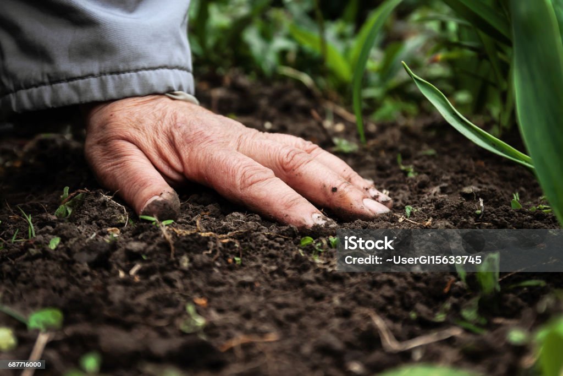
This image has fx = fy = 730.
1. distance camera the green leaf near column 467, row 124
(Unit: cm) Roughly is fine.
approximately 44cm
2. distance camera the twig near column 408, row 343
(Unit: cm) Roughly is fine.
approximately 35cm
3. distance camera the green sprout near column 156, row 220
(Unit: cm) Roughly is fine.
approximately 43cm
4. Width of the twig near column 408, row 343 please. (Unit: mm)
approximately 4mm
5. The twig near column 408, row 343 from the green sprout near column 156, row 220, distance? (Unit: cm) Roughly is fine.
approximately 16cm
